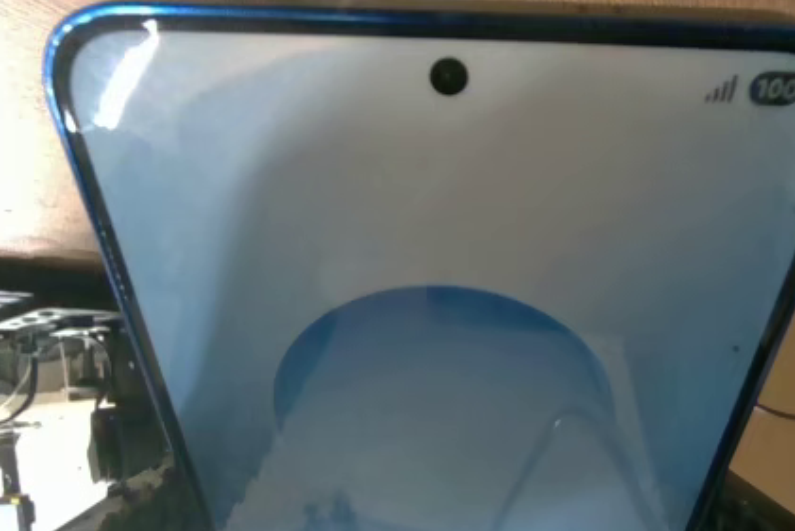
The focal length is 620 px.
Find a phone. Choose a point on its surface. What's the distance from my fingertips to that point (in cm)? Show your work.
Where the fingertips would meet: at (451, 496), depth ≈ 9.5 cm
Phone: at (459, 210), depth ≈ 6.1 cm
Ahead = object depth − fingertip depth = 6.1 − 9.5 = -3.4 cm
Right of the fingertips ≈ 0.1 cm
Down from the fingertips ≈ -4.0 cm
Distance = √(ahead² + right² + down²) = √((-3.4)² + 0.1² + (-4.0)²) = 5.3 cm
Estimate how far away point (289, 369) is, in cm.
7.4
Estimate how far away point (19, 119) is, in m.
0.225
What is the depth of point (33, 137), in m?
0.239
